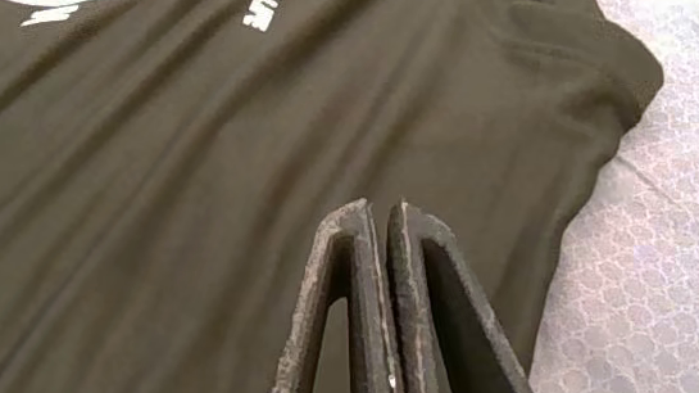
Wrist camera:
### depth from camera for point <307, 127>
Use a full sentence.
The picture puts point <307, 127> at a depth of 26.2 centimetres.

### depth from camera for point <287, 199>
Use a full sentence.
The picture puts point <287, 199> at a depth of 25.4 centimetres.

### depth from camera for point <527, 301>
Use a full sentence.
The picture puts point <527, 301> at a depth of 24.1 centimetres.

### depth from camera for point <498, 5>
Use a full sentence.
The picture puts point <498, 5> at a depth of 29.5 centimetres.

